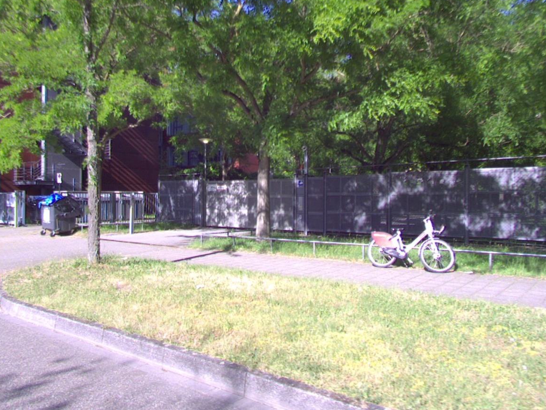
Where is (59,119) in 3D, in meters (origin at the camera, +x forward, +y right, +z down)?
(15.88, -7.43, -2.91)

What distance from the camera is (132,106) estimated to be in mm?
14561

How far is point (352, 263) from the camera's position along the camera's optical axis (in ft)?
33.3

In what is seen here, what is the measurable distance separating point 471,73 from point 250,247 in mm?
6624

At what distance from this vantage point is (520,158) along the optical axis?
22.8 metres

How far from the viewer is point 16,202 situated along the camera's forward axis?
2147 centimetres

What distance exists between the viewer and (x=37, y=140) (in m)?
15.5

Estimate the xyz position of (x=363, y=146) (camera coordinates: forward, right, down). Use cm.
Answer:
(1918, 360, -228)

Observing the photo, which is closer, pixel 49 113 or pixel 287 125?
pixel 287 125

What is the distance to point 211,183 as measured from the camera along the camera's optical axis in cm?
2171

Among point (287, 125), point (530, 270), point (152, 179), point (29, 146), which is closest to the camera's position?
point (530, 270)

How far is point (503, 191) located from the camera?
47.2 ft

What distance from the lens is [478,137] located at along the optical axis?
18808 millimetres

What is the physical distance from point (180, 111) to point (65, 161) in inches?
598

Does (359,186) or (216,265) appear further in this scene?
(359,186)

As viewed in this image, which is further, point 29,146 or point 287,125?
point 29,146

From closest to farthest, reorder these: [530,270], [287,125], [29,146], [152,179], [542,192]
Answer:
1. [530,270]
2. [287,125]
3. [542,192]
4. [29,146]
5. [152,179]

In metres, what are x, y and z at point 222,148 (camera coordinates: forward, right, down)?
(24.13, -2.64, -2.81)

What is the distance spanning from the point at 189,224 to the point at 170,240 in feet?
18.4

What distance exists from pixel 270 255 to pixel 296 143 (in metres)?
2.78

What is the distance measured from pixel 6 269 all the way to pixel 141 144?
25304 mm

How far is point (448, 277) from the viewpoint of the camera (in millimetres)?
8347

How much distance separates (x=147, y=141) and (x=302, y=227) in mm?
19963
